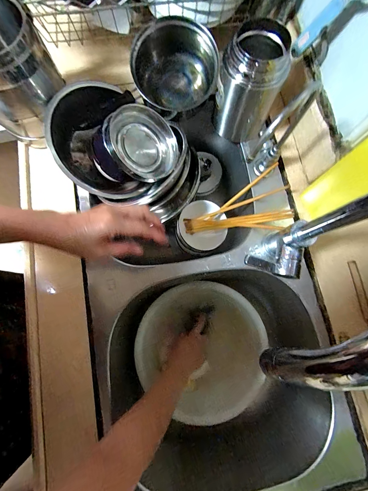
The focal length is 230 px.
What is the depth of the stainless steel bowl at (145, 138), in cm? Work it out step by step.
Edges: (117, 109), (168, 175)
Actual size: about 15.6 cm
Size in pixels = sqrt((168 - 117)^2 + (175 - 109)^2) = 83 px
Depth = focal length * actual size / size in pixels = 230 * 15.6 / 83 = 43.2 cm
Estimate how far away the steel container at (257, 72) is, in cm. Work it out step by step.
Edges: (276, 21), (218, 135)
Actual size: about 23.9 cm
Size in pixels = sqrt((276 - 218)^2 + (135 - 21)^2) = 128 px
Depth = focal length * actual size / size in pixels = 230 * 23.9 / 128 = 42.9 cm
